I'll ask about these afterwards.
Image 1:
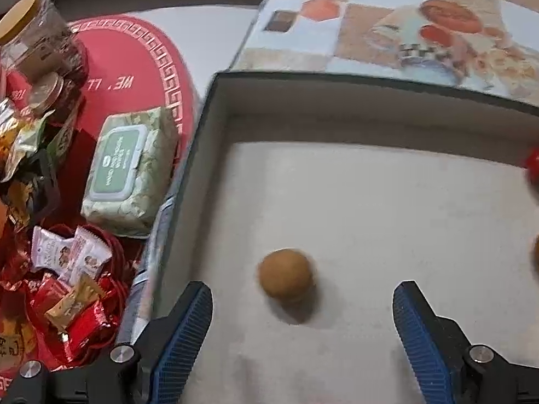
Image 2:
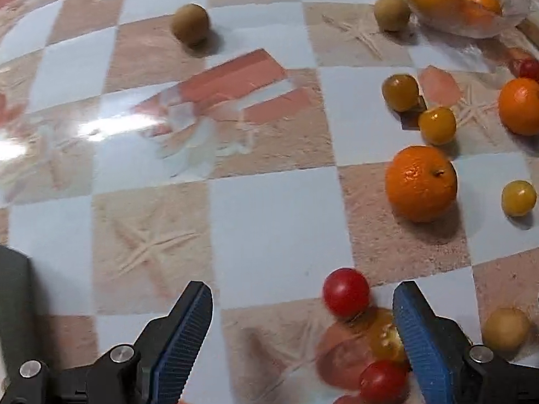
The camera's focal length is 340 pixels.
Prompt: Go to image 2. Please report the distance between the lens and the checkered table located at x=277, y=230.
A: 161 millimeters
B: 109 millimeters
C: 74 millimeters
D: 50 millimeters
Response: A

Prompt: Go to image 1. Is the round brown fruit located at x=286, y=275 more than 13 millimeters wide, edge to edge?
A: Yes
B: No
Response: A

